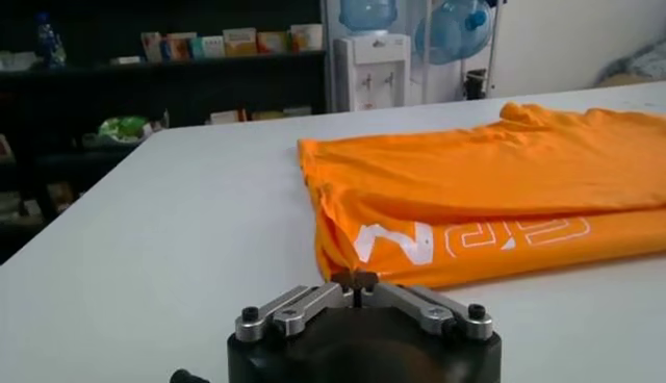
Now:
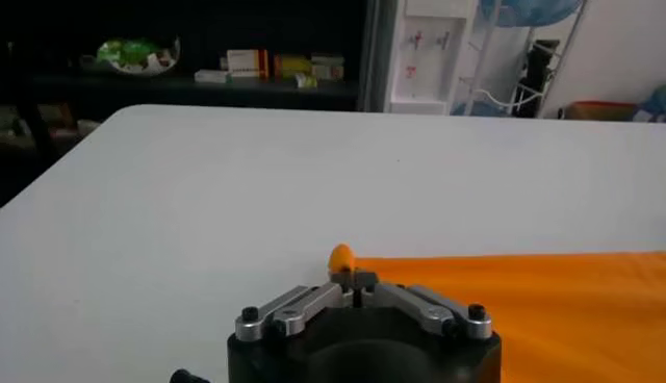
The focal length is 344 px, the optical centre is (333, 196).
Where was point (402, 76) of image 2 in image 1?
[361, 111]
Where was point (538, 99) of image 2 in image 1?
hidden
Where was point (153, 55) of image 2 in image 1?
[148, 125]
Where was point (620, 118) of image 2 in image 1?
hidden
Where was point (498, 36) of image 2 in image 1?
[436, 72]
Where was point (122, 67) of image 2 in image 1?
[120, 139]
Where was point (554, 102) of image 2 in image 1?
hidden
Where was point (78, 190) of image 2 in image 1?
[145, 167]
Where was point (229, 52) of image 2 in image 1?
[212, 115]
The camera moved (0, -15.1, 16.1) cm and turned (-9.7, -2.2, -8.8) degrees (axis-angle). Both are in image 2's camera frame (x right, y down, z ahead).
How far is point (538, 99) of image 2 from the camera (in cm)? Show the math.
Match in image 1: hidden, so can't triangulate
Estimated depth ≈ 153.7 cm
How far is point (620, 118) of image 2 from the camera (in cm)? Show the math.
Match in image 1: hidden, so can't triangulate
Estimated depth ≈ 181.4 cm
